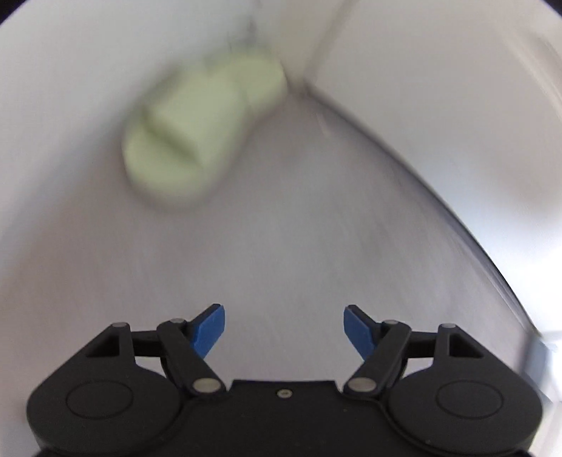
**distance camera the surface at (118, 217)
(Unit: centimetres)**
28.1 cm or so.

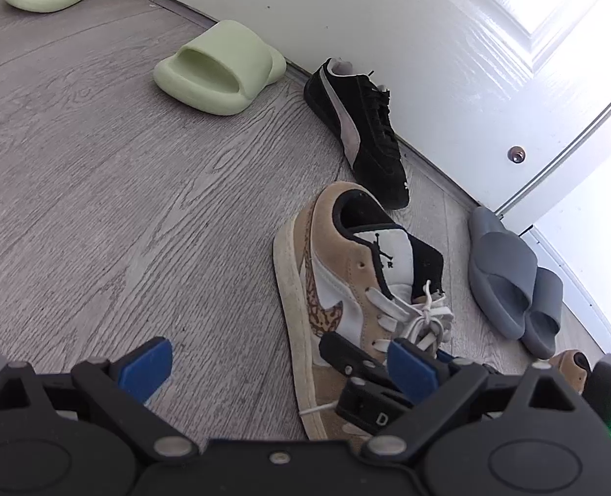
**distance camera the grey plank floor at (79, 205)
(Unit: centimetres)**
23.8 cm or so.

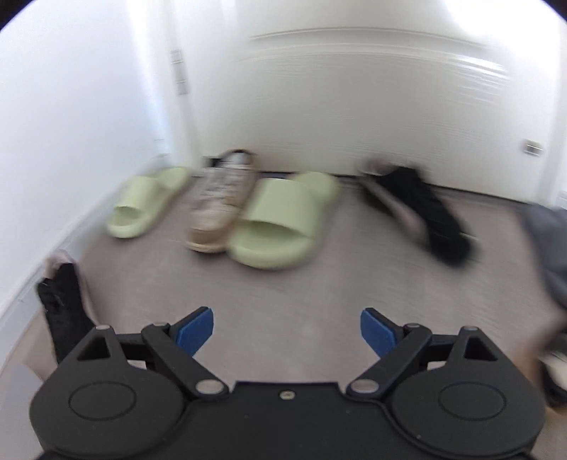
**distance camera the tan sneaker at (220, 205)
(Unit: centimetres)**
38.3 cm or so.

